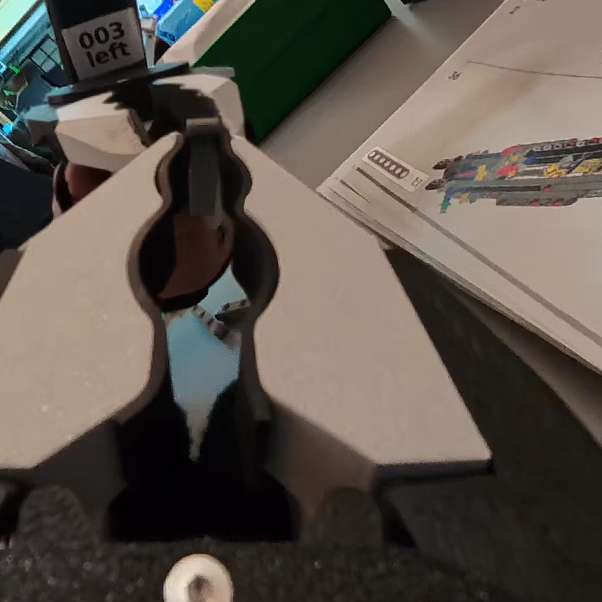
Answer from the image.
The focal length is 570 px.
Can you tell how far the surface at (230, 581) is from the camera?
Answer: 0.056 m
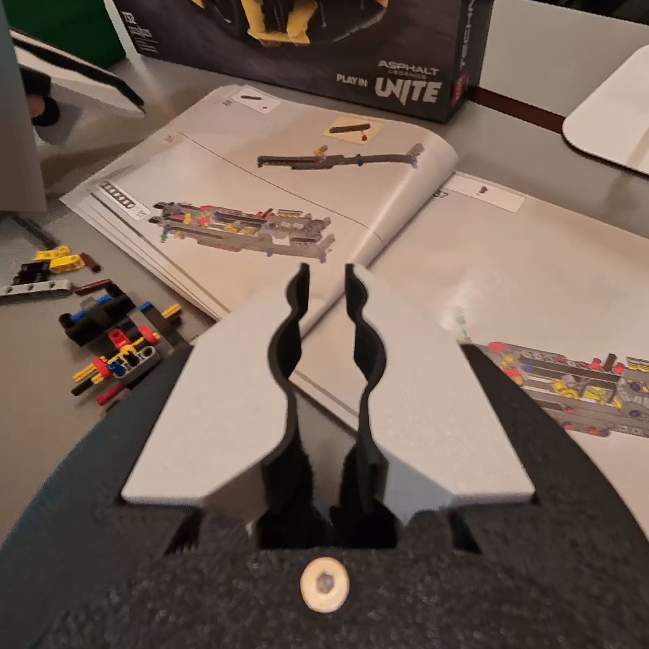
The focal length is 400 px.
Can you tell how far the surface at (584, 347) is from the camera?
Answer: 0.203 m
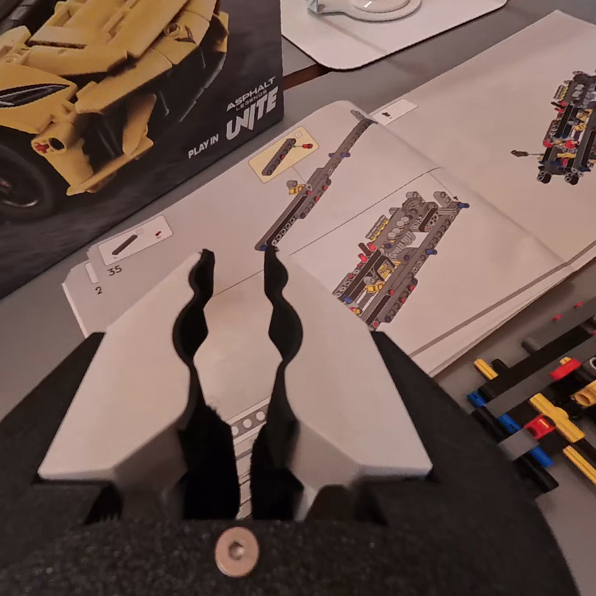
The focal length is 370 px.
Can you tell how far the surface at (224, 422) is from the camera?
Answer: 0.196 m
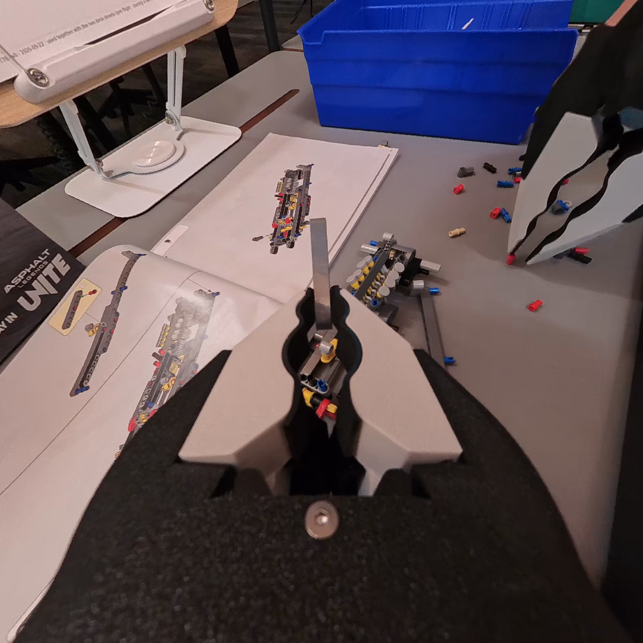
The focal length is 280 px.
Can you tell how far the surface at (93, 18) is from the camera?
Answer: 0.253 m
